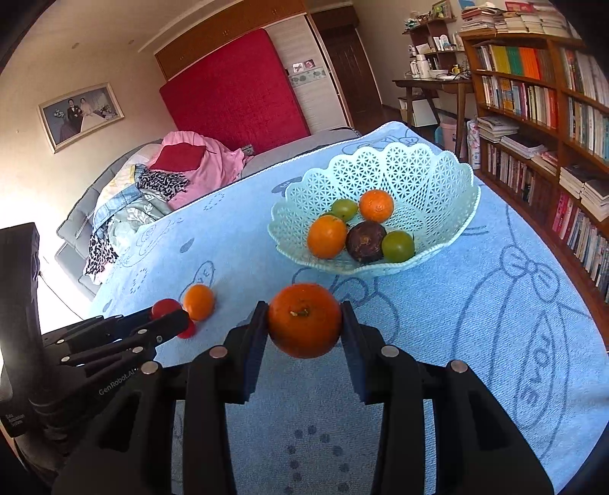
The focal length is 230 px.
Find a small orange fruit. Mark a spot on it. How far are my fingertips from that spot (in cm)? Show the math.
Where the fingertips would meet: pixel (303, 314), depth ~ 12.9 cm
Small orange fruit: pixel (326, 236), depth ~ 21.5 cm
Ahead = object depth - fingertip depth = 21.5 - 12.9 = 8.6 cm
Right of the fingertips ~ 2.2 cm
Down from the fingertips ~ -4.9 cm
Straight-line distance = sqrt(ahead**2 + right**2 + down**2) = sqrt(8.6**2 + 2.2**2 + (-4.9)**2) = 10.1 cm
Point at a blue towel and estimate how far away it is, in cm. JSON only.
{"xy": [493, 303], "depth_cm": 13.7}
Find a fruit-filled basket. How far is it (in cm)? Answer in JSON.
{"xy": [434, 193], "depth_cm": 23.2}
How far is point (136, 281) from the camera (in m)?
0.382
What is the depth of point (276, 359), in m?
0.187
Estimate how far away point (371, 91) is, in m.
4.160
